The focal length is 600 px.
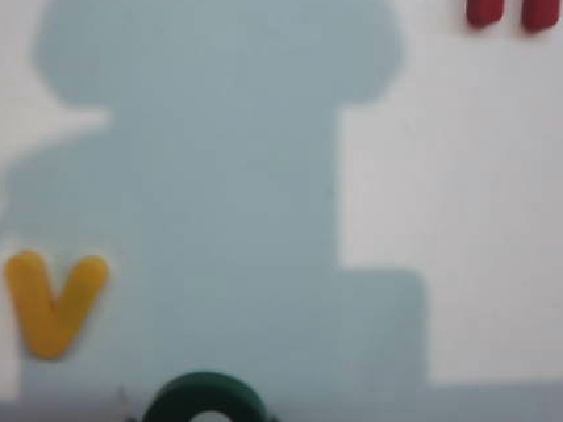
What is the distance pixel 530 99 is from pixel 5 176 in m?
0.124

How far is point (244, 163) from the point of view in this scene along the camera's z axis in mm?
139

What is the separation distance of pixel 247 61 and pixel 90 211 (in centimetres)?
5.0

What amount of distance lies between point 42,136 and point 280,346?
0.243 feet

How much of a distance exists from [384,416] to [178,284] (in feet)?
0.196

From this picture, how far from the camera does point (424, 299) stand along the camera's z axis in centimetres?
14.7

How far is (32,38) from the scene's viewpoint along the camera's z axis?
0.431ft

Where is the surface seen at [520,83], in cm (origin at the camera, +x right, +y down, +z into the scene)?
(5.7, -3.1, 14.6)

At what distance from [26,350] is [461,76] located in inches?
4.73

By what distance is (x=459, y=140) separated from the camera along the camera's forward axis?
0.477 feet

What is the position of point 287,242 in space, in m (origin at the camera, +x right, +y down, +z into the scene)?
(0.001, 0.007, 0.142)

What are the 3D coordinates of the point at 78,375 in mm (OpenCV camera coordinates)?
(-47, 38, 139)

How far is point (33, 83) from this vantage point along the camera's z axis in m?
0.132

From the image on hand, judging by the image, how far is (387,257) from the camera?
145 millimetres

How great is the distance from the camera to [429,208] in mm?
146

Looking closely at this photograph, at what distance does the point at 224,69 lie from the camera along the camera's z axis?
137 millimetres

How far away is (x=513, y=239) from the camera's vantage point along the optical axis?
149 mm

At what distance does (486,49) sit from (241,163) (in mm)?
64
